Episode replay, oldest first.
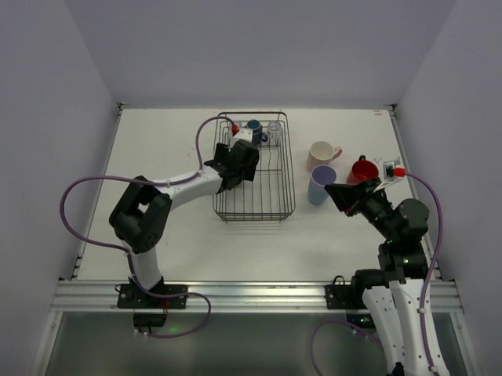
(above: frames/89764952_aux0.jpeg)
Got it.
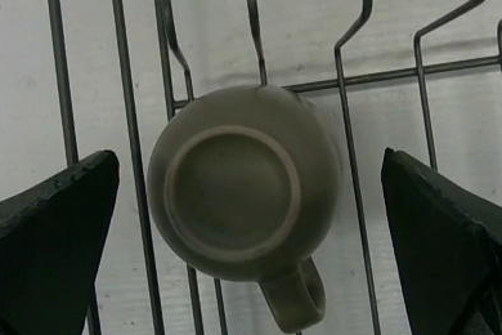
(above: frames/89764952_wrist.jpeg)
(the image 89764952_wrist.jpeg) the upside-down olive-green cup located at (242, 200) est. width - 5.6 centimeters
